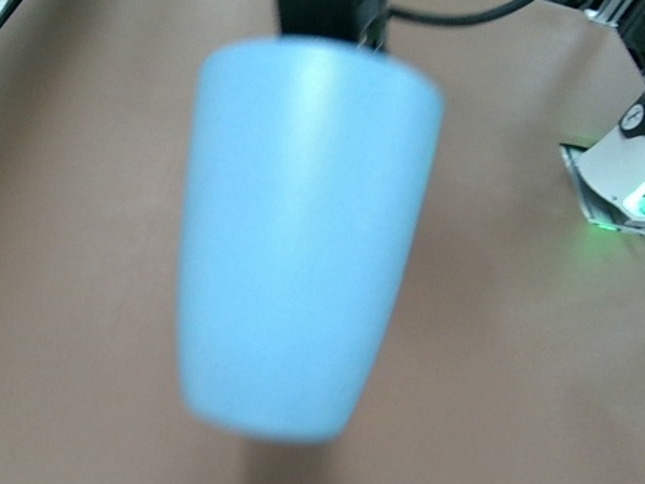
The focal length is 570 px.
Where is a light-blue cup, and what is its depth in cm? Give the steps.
Location: (316, 129)
Endpoints: (252, 436), (331, 42)
Span in pixels = √((331 - 252)² + (436 - 42)²) = 402 px
Physical span ≈ 10.7 cm
Depth = focal length · physical span / span in pixels = 570 · 10.7 / 402 = 15.2 cm
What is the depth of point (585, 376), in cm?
67.0
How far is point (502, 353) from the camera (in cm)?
66.6
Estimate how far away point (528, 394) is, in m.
0.637
